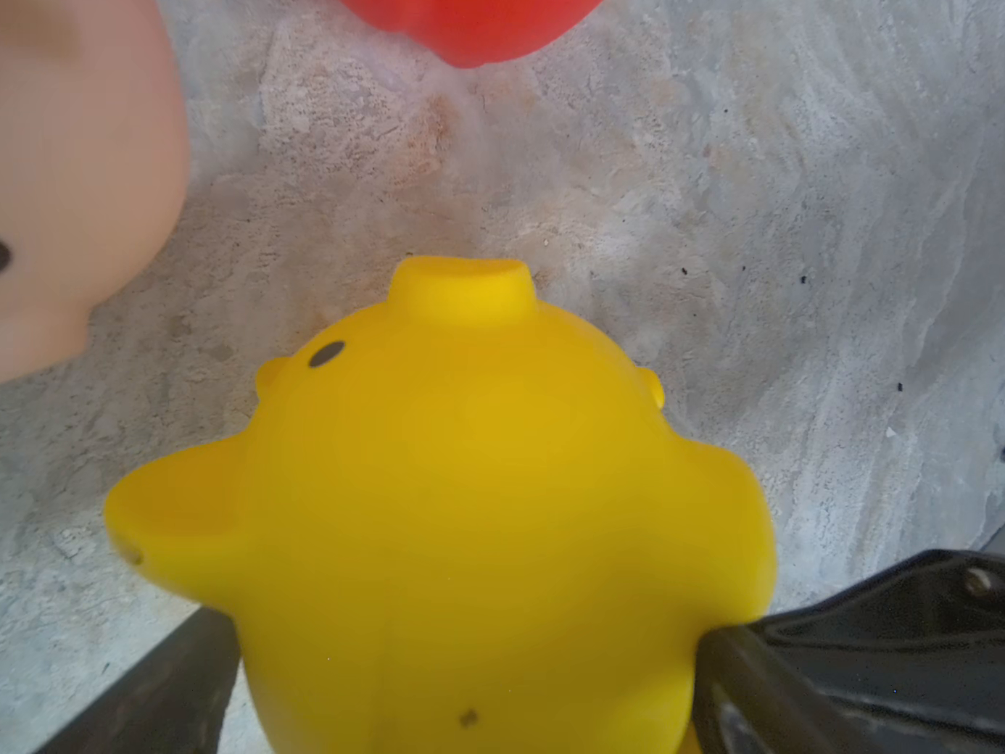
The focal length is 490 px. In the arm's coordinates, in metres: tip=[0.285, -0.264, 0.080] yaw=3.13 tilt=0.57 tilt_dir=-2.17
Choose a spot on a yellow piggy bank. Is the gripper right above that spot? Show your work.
Yellow piggy bank: at (460, 534)
Where the gripper would land: (457, 616)
Error right in the picture: about -0.007 m
Error up in the picture: about 0.024 m
Picture right, in the arm's axes = (cos(yaw), sin(yaw)) = (cos(3.13), sin(3.13)) = (-1.000, 0.012)
Picture up, in the arm's axes = (-sin(yaw), cos(yaw)) = (-0.012, -1.000)
Move = error right * picture right + error up * picture up = -0.007 * (-1.000, 0.012) + 0.024 * (-0.012, -1.000) = (0.007, -0.024) m
New position = tip + move = (0.285, -0.264) + (0.007, -0.024) = (0.292, -0.288) m
Distance to move = sqrt(0.007^2 + (-0.024)^2) = 0.025 m
Lined up (within 0.02 m)? 0.025 >= 0.02, so no
